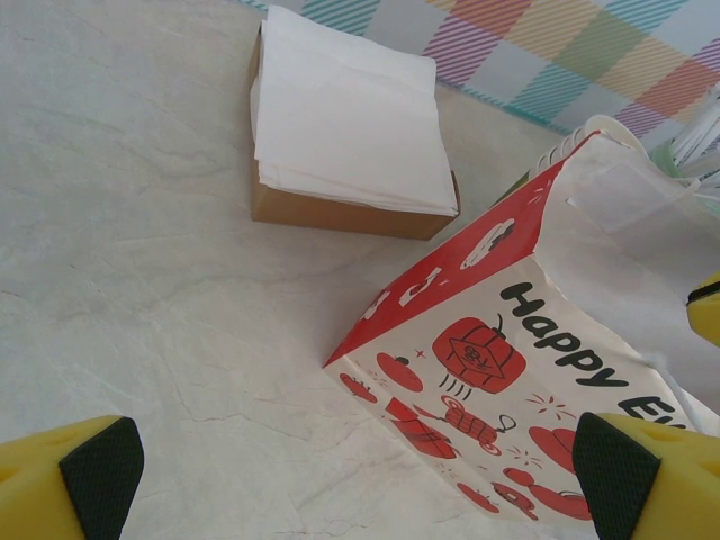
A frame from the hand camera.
- the napkin box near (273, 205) distance (gripper tips): 329 millimeters.
